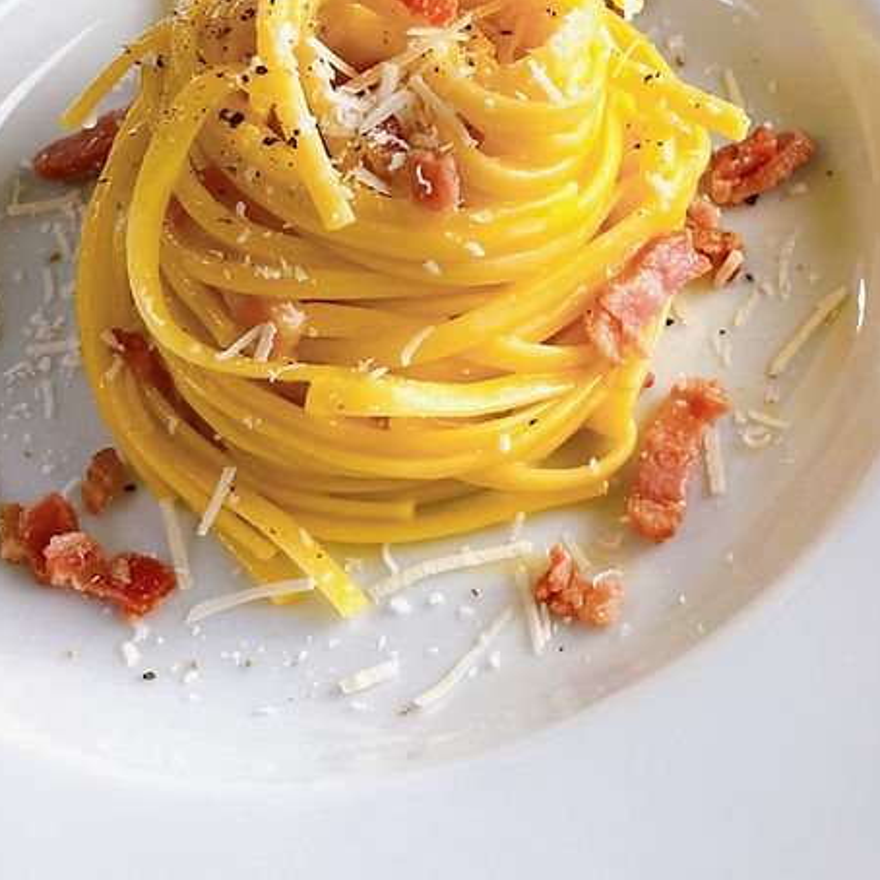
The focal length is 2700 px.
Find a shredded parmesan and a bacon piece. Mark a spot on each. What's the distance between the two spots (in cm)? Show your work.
Shredded parmesan: at (448, 565), depth ~ 43.6 cm
Bacon piece: at (671, 456), depth ~ 44.4 cm
Gap in the image plane ~ 3.9 cm
Depth gap = 44.4 - 43.6 = 0.8 cm
Distance = sqrt(gap in the image plane**2 + depth gap**2) = sqrt(3.9**2 + 0.8**2) = 4.0 cm
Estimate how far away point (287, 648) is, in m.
0.425
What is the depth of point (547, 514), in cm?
44.6
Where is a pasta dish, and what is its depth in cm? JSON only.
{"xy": [386, 229], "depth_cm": 45.4}
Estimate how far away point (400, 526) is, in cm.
44.9
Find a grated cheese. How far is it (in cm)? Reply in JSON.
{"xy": [251, 596], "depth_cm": 43.1}
